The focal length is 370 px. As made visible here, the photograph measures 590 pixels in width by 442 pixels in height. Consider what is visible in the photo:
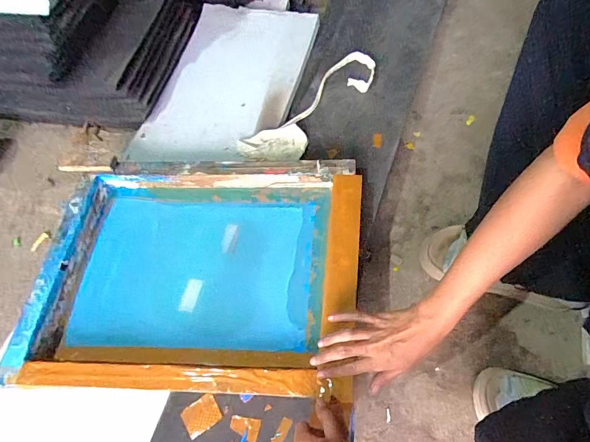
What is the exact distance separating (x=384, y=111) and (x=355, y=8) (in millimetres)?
306

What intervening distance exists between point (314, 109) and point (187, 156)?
24.8 cm

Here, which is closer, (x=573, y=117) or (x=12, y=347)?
(x=573, y=117)

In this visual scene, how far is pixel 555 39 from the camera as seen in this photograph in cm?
40.6

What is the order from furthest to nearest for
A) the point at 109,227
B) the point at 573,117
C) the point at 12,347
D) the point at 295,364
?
the point at 109,227 → the point at 12,347 → the point at 295,364 → the point at 573,117

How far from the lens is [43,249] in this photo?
2.343 ft

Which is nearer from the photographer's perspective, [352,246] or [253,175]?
[352,246]

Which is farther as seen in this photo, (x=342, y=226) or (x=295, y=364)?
(x=342, y=226)

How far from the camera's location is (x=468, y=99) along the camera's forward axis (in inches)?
30.46

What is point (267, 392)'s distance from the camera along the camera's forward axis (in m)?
0.450

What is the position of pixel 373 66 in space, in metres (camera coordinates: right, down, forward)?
(0.162, -0.309, 0.751)

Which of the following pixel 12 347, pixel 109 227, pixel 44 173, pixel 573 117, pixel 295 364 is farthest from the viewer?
pixel 44 173

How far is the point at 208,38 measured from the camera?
33.85 inches

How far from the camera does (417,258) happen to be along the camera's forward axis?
60.0 cm

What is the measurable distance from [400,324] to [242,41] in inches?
28.45

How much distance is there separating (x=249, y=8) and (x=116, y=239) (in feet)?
1.949

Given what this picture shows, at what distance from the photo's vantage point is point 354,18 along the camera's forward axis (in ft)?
2.758

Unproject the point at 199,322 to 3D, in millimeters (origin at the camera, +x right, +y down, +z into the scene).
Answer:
(-136, 150, 545)

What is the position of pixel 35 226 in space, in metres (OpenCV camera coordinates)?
(-0.471, 0.015, 0.747)

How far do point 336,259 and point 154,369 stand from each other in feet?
0.905

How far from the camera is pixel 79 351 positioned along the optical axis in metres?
0.548

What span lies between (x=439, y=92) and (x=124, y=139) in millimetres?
673

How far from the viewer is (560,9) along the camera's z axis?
38.2 cm
